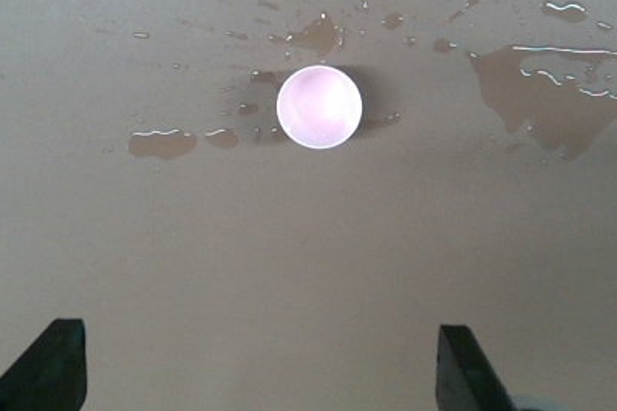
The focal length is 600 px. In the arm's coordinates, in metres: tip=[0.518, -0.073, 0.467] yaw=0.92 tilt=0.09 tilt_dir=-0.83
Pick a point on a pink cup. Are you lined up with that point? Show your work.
Pink cup: at (320, 108)
Spot straight below the gripper: (296, 122)
Error right in the image: about 0.024 m
Error up in the image: about 0.010 m
Image right, in the arm's axes = (cos(yaw), sin(yaw)) = (cos(0.92), sin(0.92)) = (0.606, 0.796)
Image up, in the arm's axes = (-sin(yaw), cos(yaw)) = (-0.796, 0.606)
Move = error right * image right + error up * image up = 0.024 * (0.606, 0.796) + 0.010 * (-0.796, 0.606) = (0.007, 0.025) m
New position = tip + move = (0.518, -0.073) + (0.007, 0.025) = (0.525, -0.048) m
Distance to move = sqrt(0.007^2 + 0.025^2) = 0.026 m
Lined up (within 0.02 m)? 0.026 >= 0.02, so no
